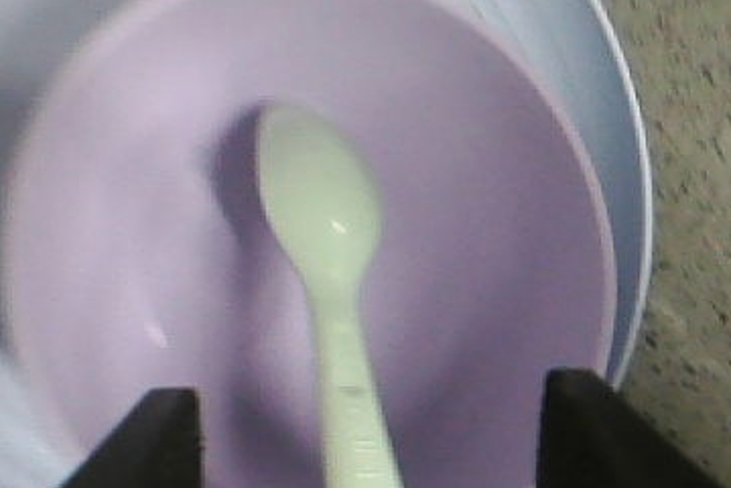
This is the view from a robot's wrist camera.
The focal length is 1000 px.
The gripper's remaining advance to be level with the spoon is 11.1 centimeters.
